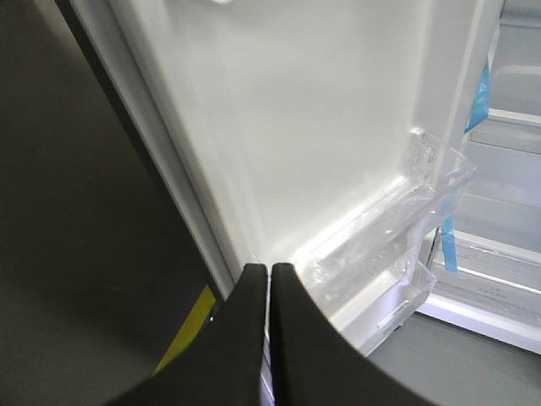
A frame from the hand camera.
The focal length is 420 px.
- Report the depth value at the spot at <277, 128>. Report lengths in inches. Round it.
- It's roughly 11 in from the lens.
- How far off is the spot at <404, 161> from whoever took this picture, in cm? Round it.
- It's roughly 46 cm from the lens.
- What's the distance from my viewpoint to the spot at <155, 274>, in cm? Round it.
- Looks like 137 cm.
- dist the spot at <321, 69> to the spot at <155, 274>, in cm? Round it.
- They're about 120 cm apart.
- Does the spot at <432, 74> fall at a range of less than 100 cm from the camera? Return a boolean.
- True
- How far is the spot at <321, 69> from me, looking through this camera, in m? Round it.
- Approximately 0.30 m.
